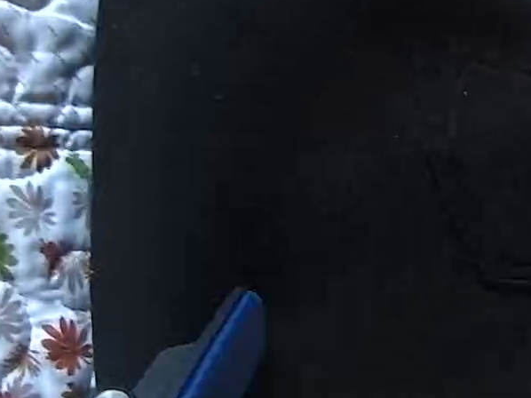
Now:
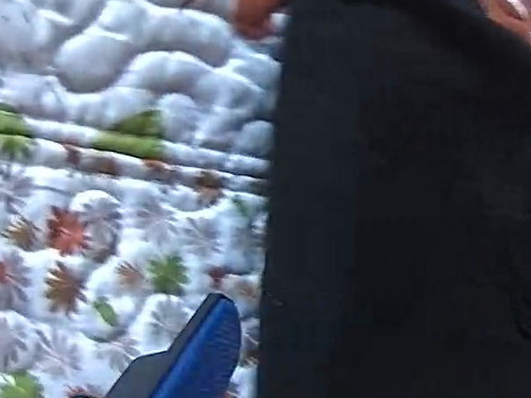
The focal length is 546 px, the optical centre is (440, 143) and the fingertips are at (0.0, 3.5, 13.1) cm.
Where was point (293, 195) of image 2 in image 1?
[121, 145]
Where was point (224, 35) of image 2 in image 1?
out of view
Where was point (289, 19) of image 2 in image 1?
out of view
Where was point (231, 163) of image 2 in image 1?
[62, 116]
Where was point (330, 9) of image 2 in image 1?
out of view
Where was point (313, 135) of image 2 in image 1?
[142, 67]
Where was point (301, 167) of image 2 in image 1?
[130, 108]
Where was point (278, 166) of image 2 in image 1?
[104, 105]
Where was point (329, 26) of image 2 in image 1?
out of view
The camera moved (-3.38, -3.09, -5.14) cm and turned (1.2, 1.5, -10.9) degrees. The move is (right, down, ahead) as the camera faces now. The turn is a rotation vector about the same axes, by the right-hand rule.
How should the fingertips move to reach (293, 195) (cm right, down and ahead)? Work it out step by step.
Match in image 1: (121, 145)
Lens distortion: too large to triangulate
Depth by eye: about 16.6 cm
Right of the camera = (x - centre x) * depth / focal length = (293 - 440) * 16.6 / 546 = -4.5 cm
Down from the camera = (y - centre y) * depth / focal length = (195 - 143) * 16.6 / 546 = 1.6 cm
From the fingertips = (right, down, depth) - fingertips = (-4.5, 1.6, 16.6) - (0.0, 3.5, 13.1) = (-4.5, -1.9, 3.5) cm
Between the fingers? no
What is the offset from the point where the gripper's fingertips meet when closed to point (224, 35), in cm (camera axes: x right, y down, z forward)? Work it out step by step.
Match in image 1: out of view, so can't triangulate
Depth by eye: about 16.8 cm
Right of the camera: about -7.2 cm
Down from the camera: about -3.6 cm
From the fingertips = (right, down, depth) - fingertips = (-7.2, -3.6, 16.8) - (0.0, 3.5, 13.1) = (-7.2, -7.1, 3.7) cm
Between the fingers? no
